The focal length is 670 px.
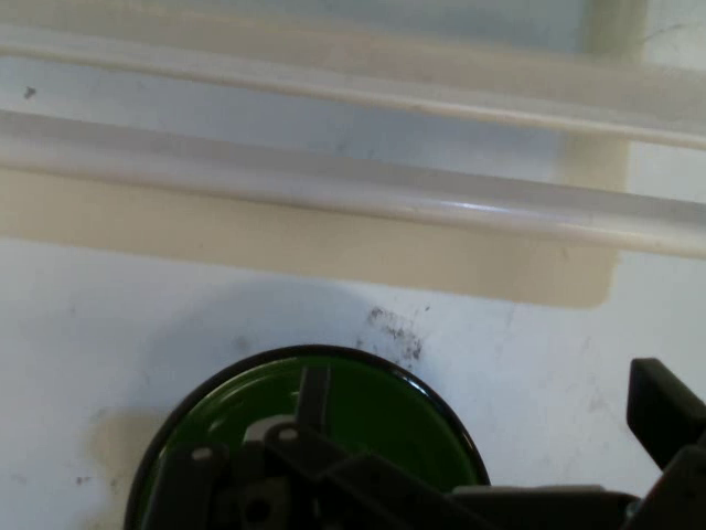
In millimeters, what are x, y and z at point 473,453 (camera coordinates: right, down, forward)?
(57, 89, 316)

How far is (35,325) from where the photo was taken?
1.129ft

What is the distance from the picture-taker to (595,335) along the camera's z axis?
1.184 feet

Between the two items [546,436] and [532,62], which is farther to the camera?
[546,436]

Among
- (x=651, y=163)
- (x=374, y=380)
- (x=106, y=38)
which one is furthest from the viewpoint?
(x=651, y=163)

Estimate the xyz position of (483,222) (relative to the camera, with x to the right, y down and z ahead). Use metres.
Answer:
(0.049, -0.016, 0.250)

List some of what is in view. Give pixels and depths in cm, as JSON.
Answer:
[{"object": "green bowl", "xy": [363, 421], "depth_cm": 32.9}]

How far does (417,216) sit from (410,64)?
0.183 feet

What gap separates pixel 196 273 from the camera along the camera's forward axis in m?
0.354

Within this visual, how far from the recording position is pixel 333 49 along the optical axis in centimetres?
22.6

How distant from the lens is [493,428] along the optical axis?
0.348m

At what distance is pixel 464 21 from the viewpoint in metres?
0.389

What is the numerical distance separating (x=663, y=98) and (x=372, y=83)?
0.100m

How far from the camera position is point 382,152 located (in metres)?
0.376

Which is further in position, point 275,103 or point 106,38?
point 275,103

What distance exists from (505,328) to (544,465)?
7.2 cm

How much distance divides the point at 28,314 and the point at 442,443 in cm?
21.9

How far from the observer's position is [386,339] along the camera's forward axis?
354 mm
